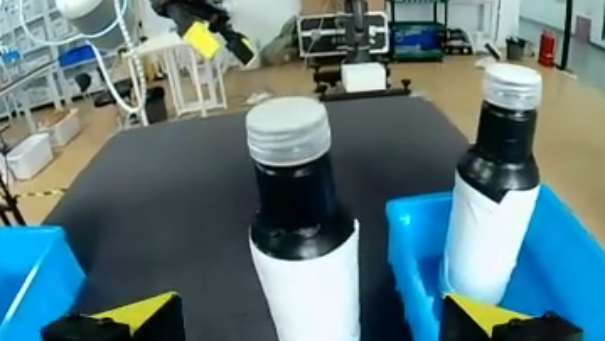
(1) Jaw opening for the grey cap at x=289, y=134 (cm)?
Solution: 3.6cm.
